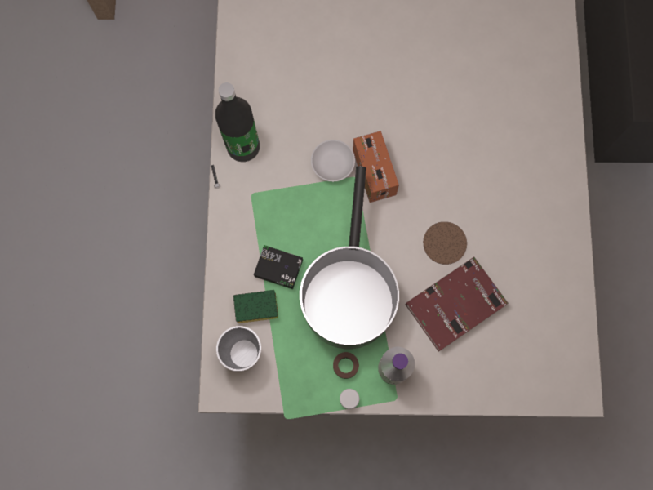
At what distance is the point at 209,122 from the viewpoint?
8.327ft

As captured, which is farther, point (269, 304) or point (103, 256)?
point (103, 256)

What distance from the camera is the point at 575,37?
6.124 ft

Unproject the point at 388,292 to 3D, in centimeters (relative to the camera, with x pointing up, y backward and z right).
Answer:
(-10.3, -172.3, 13.3)

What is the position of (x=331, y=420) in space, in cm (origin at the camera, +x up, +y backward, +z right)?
(-50.8, -231.9, 1.5)

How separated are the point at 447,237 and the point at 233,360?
1.756 feet

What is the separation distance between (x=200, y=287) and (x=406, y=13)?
1.028 meters

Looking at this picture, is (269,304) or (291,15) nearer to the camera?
(269,304)

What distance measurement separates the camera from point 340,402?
5.418 feet

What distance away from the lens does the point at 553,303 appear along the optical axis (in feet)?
5.644

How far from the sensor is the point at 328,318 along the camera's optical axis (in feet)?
5.615

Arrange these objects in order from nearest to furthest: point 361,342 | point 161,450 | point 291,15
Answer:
point 361,342
point 291,15
point 161,450

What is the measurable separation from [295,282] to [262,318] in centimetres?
10.8

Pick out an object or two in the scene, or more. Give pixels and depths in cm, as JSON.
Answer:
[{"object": "cylinder", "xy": [349, 398], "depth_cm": 165.3}, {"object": "coaster", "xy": [445, 242], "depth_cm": 174.9}]

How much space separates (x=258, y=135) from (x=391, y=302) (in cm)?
48.5

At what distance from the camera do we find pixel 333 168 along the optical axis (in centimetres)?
179.0

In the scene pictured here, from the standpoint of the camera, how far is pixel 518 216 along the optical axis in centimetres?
176.6

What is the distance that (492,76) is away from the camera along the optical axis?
1.845m
